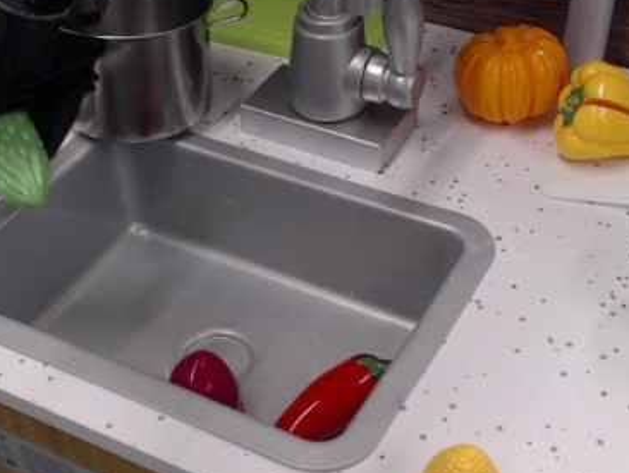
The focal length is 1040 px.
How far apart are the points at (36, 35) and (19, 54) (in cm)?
1.2
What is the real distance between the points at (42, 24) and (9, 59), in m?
0.021
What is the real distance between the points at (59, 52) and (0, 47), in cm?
4.4
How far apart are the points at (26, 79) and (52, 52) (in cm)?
2.5
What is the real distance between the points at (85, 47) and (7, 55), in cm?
5.4
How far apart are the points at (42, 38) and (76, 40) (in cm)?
4.2
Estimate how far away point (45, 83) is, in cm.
50.2
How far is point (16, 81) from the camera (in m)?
0.470
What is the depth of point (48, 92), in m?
0.506
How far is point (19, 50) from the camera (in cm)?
45.7
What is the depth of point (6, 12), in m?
0.433
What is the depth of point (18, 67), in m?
0.466
